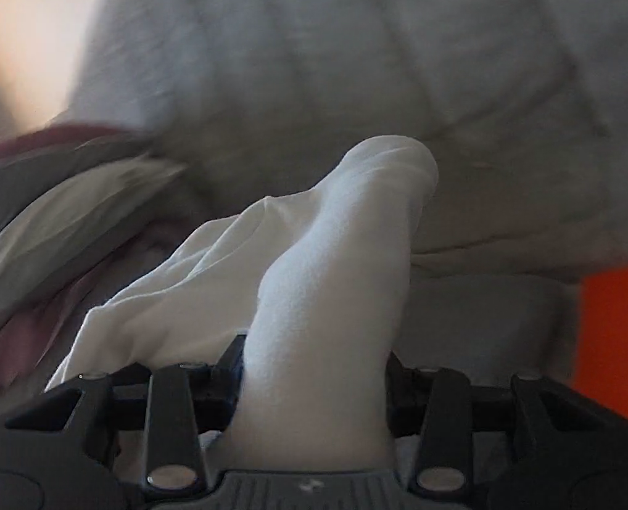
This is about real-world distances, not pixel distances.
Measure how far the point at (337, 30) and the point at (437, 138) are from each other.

6.5 inches

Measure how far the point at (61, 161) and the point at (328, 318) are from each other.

28.9 inches

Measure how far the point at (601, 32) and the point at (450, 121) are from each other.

7.0 inches

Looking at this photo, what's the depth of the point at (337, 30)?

18.4 inches, roughly.

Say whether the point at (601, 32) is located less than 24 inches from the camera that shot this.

Yes.

